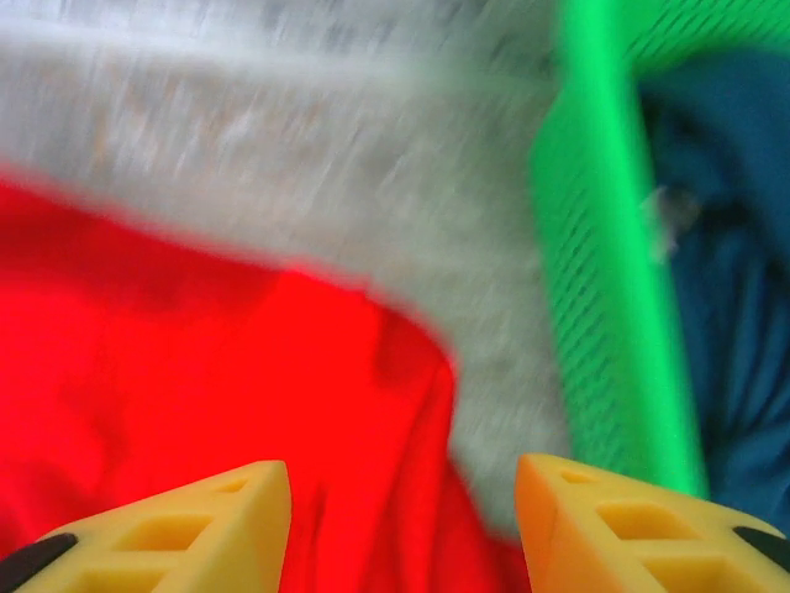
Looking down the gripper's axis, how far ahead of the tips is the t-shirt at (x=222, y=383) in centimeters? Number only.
8.7
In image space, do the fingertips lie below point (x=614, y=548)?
no
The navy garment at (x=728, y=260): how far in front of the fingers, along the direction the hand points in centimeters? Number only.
9.1
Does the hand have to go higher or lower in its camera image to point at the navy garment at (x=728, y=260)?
up
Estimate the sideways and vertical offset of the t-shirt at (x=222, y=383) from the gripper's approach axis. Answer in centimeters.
left 6.9 and down 3.9
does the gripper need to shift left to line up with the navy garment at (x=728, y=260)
no
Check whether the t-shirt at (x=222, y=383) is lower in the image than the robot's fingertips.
no
